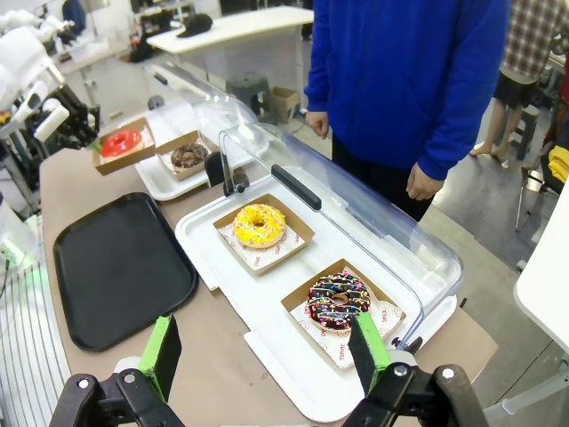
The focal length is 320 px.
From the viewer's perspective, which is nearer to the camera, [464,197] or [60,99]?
[60,99]

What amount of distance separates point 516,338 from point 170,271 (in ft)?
4.717

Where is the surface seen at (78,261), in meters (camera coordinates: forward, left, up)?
(0.641, 0.460, -0.086)

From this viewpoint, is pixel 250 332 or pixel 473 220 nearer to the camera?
pixel 250 332

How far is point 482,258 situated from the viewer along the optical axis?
1.433m

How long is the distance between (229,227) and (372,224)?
278 millimetres

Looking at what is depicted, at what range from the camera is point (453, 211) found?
1.673 metres

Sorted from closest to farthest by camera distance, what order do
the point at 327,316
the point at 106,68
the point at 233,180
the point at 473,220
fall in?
the point at 327,316
the point at 233,180
the point at 473,220
the point at 106,68

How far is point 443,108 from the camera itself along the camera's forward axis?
1.666ft

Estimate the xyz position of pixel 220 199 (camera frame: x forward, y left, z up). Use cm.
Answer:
(68.8, 12.6, 5.1)

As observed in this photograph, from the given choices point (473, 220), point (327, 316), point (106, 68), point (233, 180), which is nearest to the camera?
point (327, 316)

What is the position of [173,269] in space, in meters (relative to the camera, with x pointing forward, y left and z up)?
(0.601, 0.205, -0.090)

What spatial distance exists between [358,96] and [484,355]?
1.737ft

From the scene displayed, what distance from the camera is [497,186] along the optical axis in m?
1.726

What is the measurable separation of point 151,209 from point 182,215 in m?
0.080

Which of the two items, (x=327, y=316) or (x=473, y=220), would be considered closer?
(x=327, y=316)

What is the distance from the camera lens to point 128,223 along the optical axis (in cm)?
69.8

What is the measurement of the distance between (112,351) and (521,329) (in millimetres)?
1564

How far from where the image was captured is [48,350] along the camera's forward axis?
19.64 inches

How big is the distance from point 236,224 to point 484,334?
49.0cm

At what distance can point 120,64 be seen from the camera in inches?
112.10

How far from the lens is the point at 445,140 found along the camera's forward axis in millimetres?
517

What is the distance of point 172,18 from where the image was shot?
9.356 ft
